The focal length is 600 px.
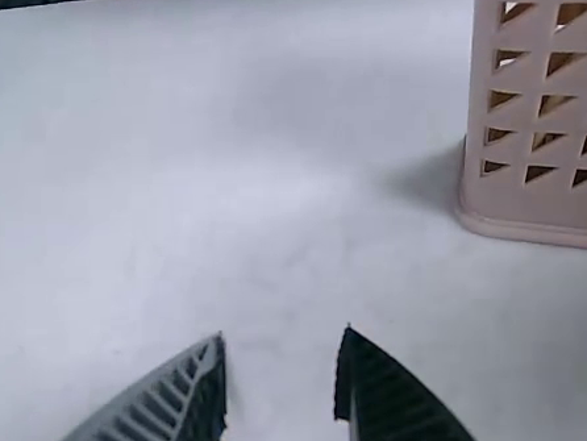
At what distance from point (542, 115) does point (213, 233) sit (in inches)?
4.82

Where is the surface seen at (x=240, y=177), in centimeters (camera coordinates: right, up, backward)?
(-2.3, 1.9, -25.5)

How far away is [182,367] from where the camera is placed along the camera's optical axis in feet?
0.390

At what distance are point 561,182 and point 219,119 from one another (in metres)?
0.153

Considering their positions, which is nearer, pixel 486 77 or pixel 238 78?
pixel 486 77

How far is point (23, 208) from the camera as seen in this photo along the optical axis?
261 millimetres

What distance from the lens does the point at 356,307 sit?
20.7cm

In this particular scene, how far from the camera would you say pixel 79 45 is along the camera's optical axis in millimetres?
348

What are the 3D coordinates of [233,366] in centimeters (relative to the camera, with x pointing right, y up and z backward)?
(-2.0, -4.9, -19.8)

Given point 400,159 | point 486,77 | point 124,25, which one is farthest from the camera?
point 124,25

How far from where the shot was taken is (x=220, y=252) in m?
0.229

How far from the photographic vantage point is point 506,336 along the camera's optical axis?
195 millimetres

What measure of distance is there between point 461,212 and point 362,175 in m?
0.043

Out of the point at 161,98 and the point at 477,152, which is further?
the point at 161,98

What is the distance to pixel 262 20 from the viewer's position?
337 mm

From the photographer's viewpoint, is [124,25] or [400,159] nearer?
[400,159]

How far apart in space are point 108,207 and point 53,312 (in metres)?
0.054

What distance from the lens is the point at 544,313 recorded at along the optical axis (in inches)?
7.81

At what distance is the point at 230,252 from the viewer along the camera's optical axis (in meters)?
0.228

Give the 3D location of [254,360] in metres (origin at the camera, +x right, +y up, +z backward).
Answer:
(-0.013, -0.047, -0.199)

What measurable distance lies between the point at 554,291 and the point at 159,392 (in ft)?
0.468

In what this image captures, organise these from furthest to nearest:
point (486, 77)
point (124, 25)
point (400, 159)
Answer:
point (124, 25), point (400, 159), point (486, 77)

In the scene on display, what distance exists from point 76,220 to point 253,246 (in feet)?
0.267
